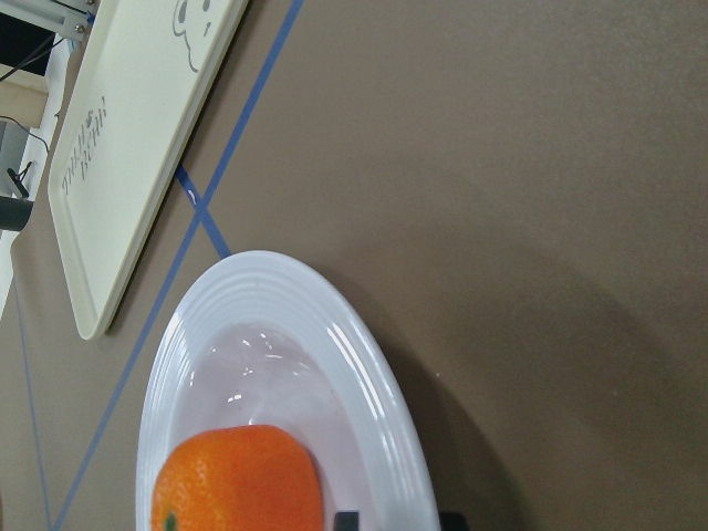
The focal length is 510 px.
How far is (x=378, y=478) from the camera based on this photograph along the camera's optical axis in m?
0.148

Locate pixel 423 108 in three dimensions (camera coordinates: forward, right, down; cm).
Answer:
(20.8, 2.8, -6.3)

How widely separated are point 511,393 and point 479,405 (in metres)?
0.013

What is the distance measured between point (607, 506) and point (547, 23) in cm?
15.3

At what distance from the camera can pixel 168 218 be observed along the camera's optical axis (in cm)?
37.2

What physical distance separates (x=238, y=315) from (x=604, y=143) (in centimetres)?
15.6

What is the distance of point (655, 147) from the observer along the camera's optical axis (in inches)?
5.71

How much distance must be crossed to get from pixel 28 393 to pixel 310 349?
0.589 metres

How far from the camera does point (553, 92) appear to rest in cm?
16.9

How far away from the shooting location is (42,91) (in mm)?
1182

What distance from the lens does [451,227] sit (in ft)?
0.632

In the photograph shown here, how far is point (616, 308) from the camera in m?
0.148

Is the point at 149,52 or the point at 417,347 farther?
the point at 149,52

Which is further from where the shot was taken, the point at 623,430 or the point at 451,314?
the point at 451,314

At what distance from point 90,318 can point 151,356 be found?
0.383ft

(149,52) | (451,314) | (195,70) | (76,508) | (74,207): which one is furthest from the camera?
(74,207)

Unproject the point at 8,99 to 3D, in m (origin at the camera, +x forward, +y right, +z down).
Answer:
(1.146, -0.781, -0.372)

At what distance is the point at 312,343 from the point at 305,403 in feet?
0.133

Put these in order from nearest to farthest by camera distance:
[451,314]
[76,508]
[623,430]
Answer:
[623,430]
[451,314]
[76,508]

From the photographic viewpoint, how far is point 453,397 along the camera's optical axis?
185 millimetres

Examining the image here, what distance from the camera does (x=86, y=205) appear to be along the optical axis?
0.508m

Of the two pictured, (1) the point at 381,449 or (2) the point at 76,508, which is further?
(2) the point at 76,508

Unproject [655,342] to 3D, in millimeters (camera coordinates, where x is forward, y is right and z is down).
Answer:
(140, 82, 22)
